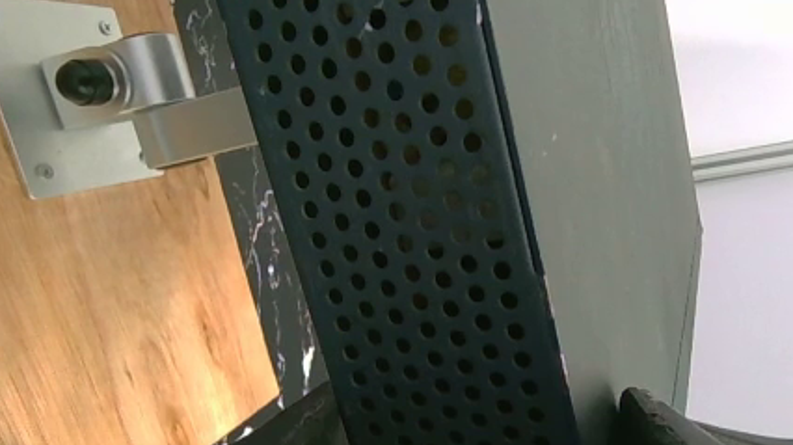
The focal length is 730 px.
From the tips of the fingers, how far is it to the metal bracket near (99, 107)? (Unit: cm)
Approximately 32.3 cm.
